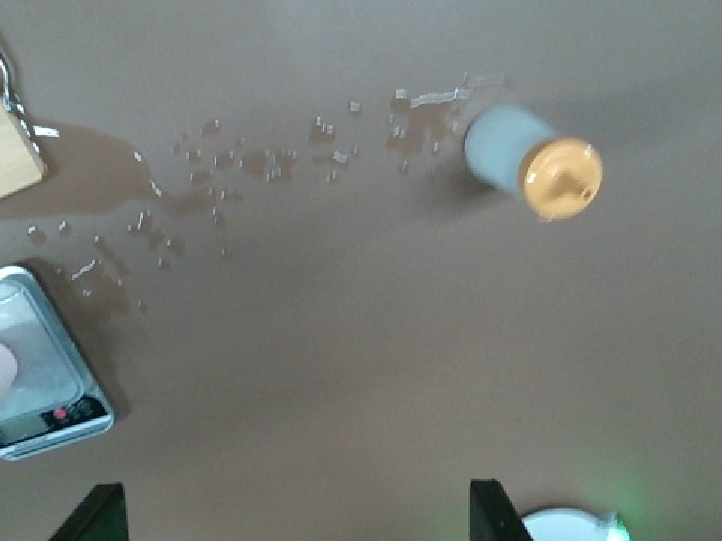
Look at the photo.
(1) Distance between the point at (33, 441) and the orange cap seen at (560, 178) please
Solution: 23.6 inches
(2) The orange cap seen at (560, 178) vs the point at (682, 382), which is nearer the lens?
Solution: the orange cap seen at (560, 178)
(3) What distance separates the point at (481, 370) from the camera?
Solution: 25.3 inches
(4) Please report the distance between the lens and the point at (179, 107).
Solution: 20.8 inches
